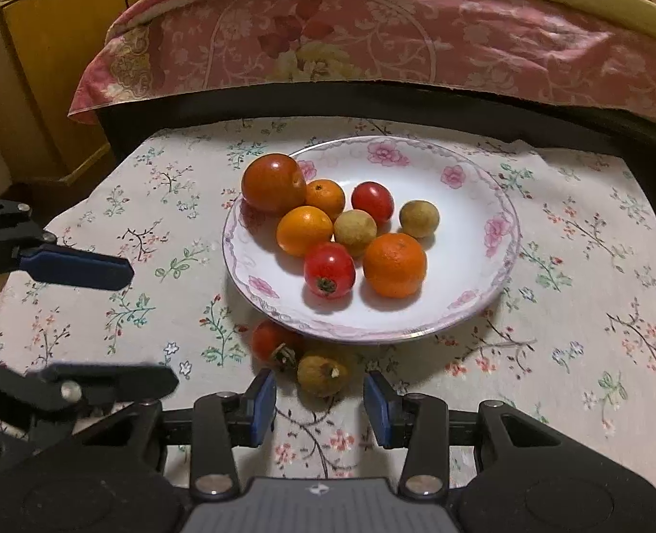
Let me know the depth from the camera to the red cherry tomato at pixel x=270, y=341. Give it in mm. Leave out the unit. 174
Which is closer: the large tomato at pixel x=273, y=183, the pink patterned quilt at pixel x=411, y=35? large tomato
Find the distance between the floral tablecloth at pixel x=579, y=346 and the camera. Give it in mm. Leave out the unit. 168
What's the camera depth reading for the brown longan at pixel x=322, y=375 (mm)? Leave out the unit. 162
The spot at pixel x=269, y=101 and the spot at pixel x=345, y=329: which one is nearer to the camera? spot at pixel x=345, y=329
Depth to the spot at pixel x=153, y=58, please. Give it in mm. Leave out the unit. 359
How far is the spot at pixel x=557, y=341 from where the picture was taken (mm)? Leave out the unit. 174
